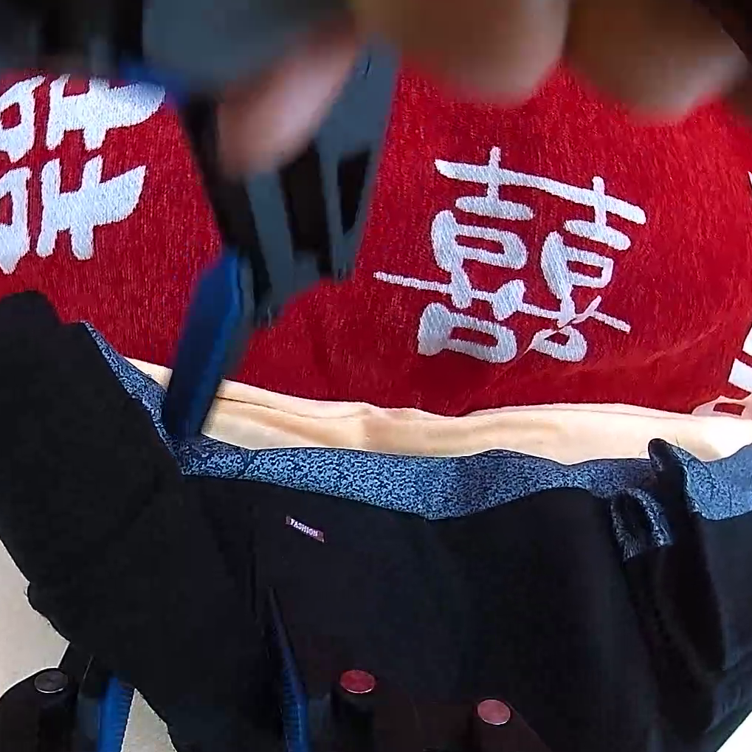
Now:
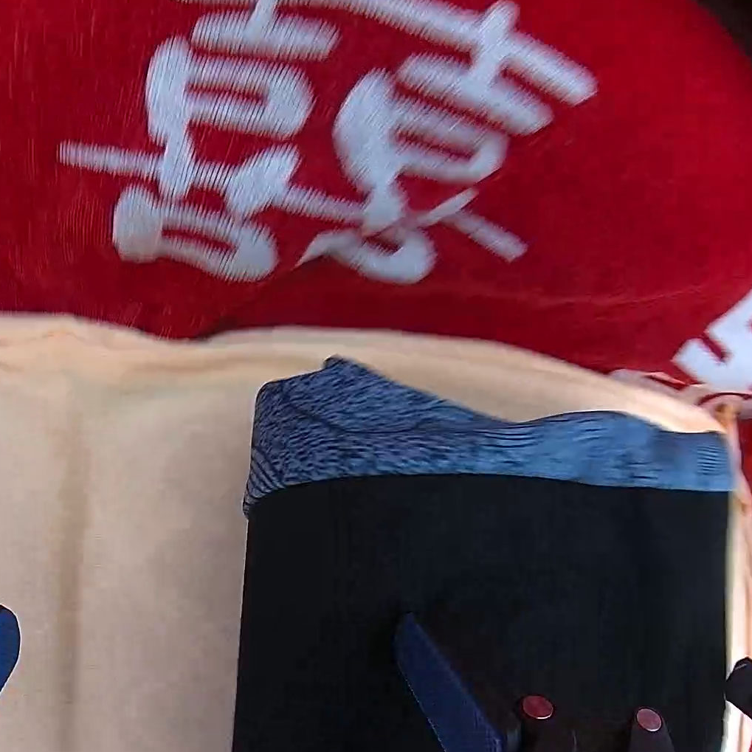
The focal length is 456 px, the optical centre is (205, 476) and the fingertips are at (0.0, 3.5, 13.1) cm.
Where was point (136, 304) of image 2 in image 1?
[422, 387]
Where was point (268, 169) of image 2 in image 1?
[512, 289]
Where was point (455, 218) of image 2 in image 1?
[595, 312]
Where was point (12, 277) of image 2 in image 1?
[325, 364]
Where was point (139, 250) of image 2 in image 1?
[432, 345]
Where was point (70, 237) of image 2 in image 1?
[384, 333]
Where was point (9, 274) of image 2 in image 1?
[323, 361]
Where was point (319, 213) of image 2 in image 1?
[538, 316]
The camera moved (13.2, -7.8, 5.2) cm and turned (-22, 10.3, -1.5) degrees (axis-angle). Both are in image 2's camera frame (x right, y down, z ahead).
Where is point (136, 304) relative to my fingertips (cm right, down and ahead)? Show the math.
In image 1: (422, 387)
Lens distortion: too large to triangulate
Depth by eye ≈ 20.8 cm
Right of the camera ≈ -3.3 cm
Down from the camera ≈ -8.3 cm
Offset = (right, down, depth) - fingertips = (-3.3, -8.3, 20.8) - (0.0, 3.5, 13.1) = (-3.3, -11.8, 7.7) cm
Between the fingers? no
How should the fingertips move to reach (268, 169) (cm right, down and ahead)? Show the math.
In image 1: (512, 289)
Lens distortion: too large to triangulate
Depth by eye ≈ 13.7 cm
Right of the camera ≈ 2.3 cm
Down from the camera ≈ -11.2 cm
Offset = (right, down, depth) - fingertips = (2.3, -11.2, 13.7) - (0.0, 3.5, 13.1) = (2.3, -14.7, 0.6) cm
Between the fingers? no
